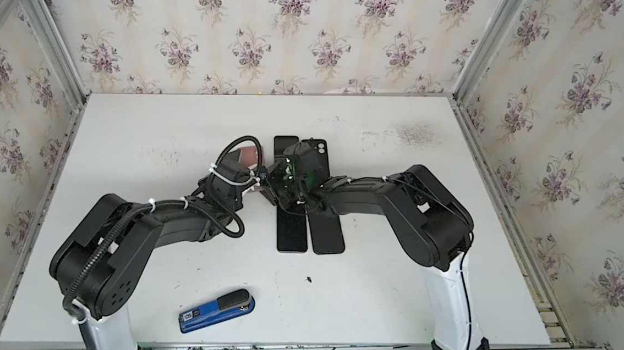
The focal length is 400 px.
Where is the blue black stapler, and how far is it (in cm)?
(239, 301), 79.3 cm
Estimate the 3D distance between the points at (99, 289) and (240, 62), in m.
0.850
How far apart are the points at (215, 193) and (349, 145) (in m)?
0.497
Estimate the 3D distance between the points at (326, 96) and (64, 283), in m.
0.956
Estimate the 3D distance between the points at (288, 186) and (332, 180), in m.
0.112
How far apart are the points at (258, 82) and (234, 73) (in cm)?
8.2
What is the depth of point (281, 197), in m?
0.921
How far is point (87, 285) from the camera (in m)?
0.474
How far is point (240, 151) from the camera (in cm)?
105.6
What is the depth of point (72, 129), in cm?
120.8
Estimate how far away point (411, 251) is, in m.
0.586
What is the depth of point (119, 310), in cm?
50.6
